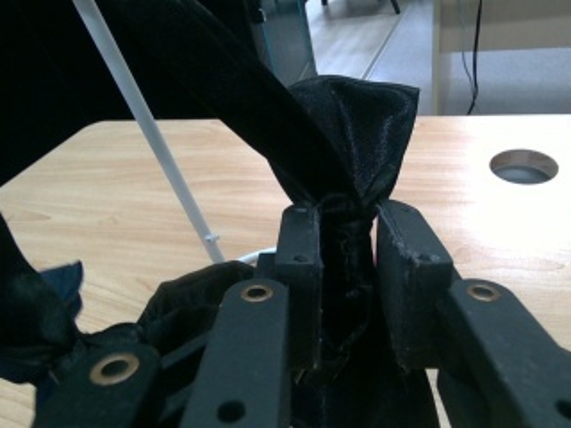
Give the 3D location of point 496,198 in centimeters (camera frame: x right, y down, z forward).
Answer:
(15.6, -1.1, 27.3)

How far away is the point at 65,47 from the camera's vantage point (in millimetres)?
1209

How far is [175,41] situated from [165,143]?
2.67 inches

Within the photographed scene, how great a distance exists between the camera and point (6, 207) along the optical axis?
43.6 centimetres

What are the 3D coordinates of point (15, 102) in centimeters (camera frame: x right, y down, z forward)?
(-73.4, -30.4, 111.1)

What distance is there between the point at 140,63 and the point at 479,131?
3.919ft

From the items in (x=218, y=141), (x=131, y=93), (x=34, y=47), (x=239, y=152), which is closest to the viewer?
(x=131, y=93)

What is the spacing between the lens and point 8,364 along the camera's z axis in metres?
0.096

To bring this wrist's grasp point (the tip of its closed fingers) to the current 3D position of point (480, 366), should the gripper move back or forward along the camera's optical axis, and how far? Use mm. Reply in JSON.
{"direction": "back", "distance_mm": 56}

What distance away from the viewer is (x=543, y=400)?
0.046 meters

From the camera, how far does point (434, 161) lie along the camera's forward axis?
0.324 m

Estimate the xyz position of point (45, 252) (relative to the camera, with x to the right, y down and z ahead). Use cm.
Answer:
(-20.9, 3.4, 35.4)

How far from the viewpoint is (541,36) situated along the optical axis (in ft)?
3.726

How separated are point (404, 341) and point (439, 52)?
4.726 feet

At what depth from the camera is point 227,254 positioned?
0.966 ft

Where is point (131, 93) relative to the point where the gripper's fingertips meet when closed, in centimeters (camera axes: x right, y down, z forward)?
(-6.9, -4.9, 2.3)

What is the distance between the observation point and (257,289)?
2.91 inches

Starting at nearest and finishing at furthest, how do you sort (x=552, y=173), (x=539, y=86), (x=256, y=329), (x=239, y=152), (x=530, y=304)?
(x=256, y=329)
(x=530, y=304)
(x=552, y=173)
(x=239, y=152)
(x=539, y=86)

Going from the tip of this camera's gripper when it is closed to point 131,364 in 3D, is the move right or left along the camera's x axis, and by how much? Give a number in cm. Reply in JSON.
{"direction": "left", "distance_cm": 4.1}

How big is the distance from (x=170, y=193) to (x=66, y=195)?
0.425 ft

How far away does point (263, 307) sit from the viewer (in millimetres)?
68

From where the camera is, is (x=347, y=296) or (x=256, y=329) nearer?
(x=256, y=329)

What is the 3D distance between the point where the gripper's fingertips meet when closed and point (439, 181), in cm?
22.1

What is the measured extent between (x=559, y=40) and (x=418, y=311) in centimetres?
144.6

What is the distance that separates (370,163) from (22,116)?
4.247 feet

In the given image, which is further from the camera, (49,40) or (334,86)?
(49,40)
